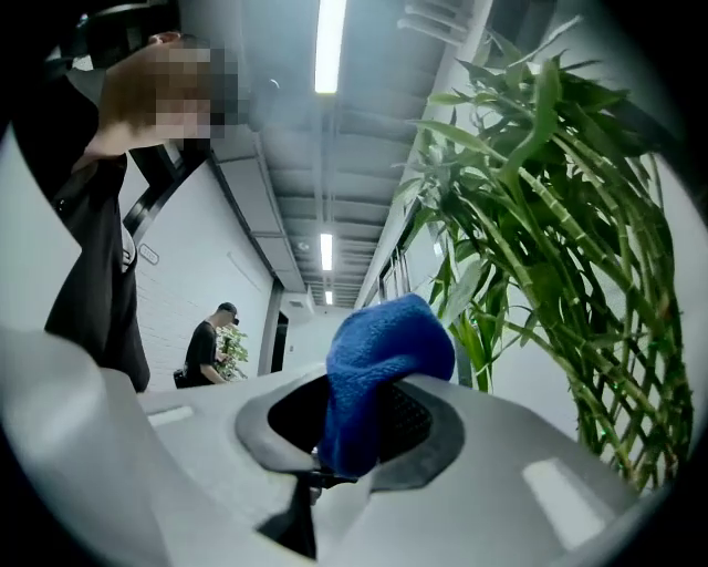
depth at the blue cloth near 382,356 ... 0.3 ft
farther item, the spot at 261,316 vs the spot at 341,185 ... The spot at 261,316
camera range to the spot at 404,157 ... 6.0 ft
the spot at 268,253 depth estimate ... 10.2 ft
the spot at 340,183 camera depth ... 7.3 ft
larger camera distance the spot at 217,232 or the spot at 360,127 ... The spot at 217,232
